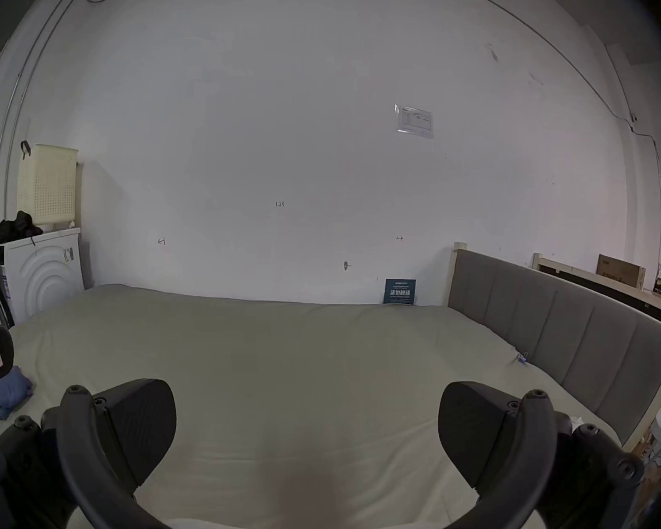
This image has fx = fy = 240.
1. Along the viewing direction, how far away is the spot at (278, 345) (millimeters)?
That's 712 millimeters.
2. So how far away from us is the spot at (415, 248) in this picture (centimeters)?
I'd estimate 120.2 centimeters.
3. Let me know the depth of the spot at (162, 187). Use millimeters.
The camera is 974 millimeters from the spot at (162, 187).
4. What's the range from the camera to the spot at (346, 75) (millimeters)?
Looks like 971 millimeters.
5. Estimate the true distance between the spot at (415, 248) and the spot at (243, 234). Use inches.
About 34.6 inches.
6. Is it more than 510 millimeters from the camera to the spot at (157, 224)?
yes
